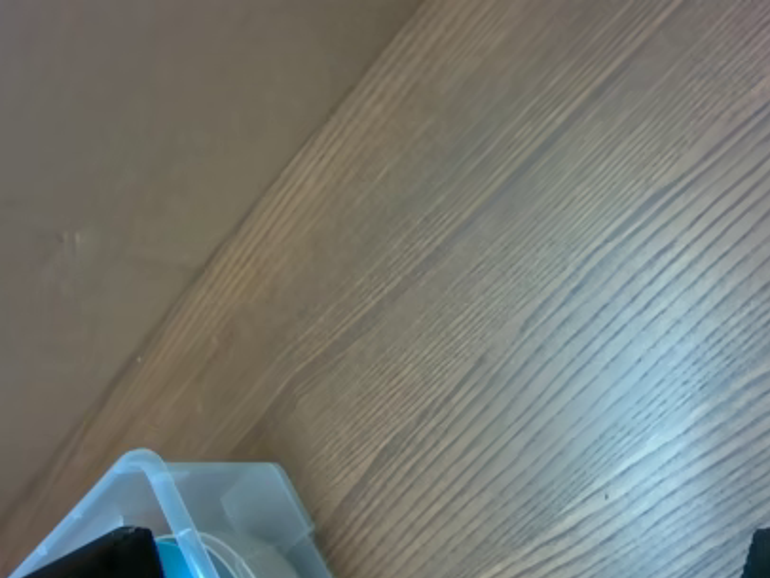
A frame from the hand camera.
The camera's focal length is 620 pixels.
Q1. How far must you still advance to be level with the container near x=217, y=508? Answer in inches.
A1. The container: 12.1 inches.

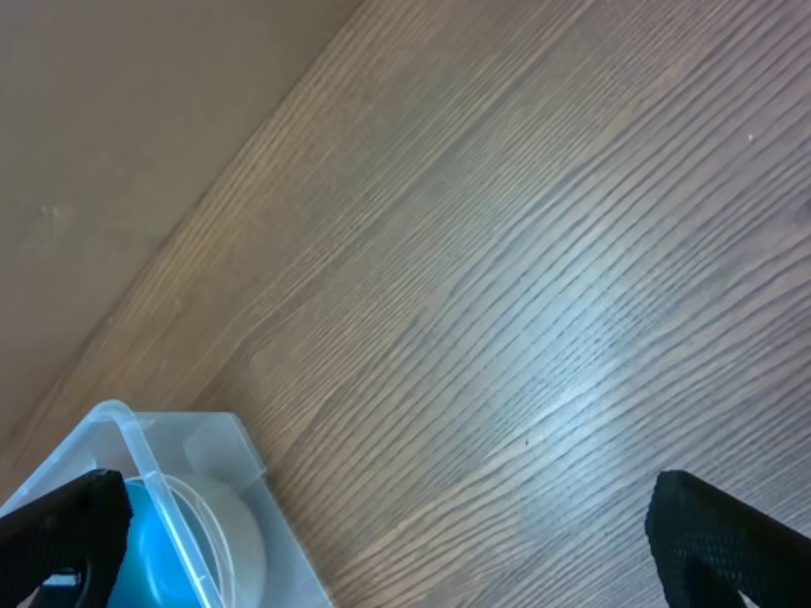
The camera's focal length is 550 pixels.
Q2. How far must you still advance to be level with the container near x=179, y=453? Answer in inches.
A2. The container: 12.1 inches.

